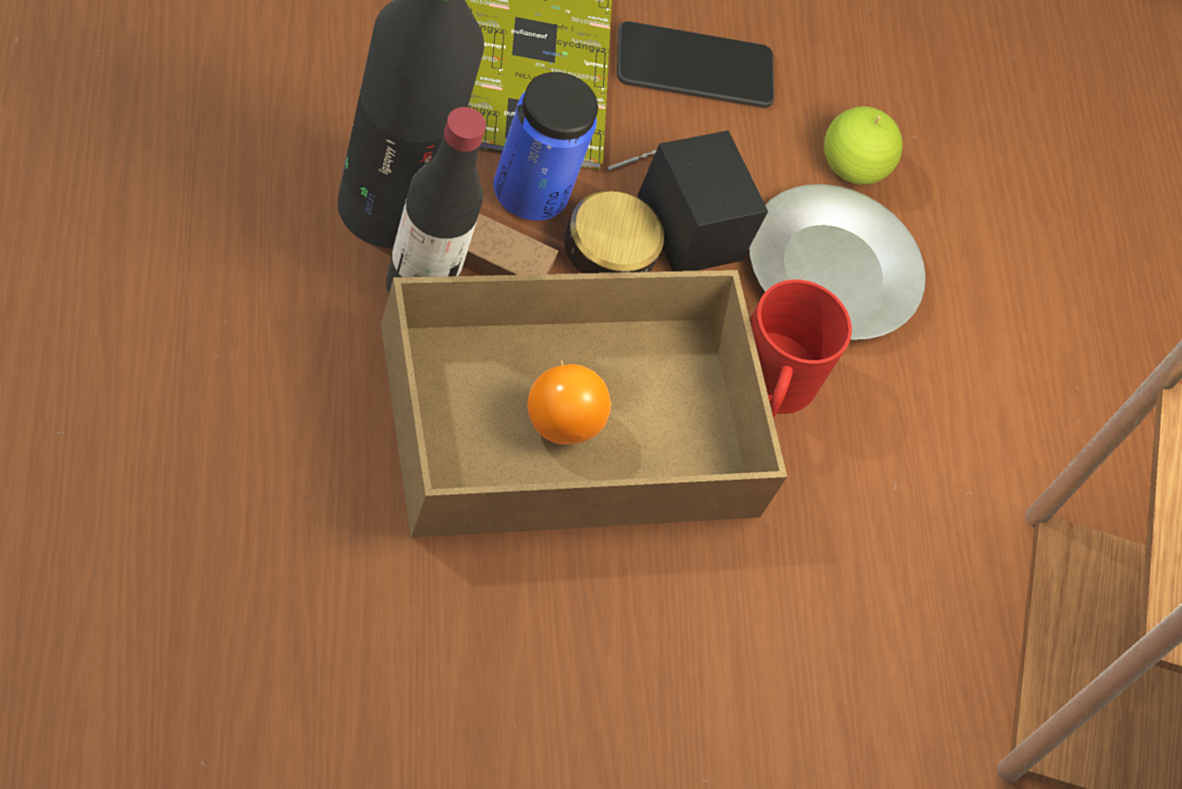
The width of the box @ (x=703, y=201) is 0.1 metres.
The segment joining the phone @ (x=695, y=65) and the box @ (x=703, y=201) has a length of 0.2 metres.
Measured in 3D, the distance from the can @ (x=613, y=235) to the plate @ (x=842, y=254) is 0.2 metres.
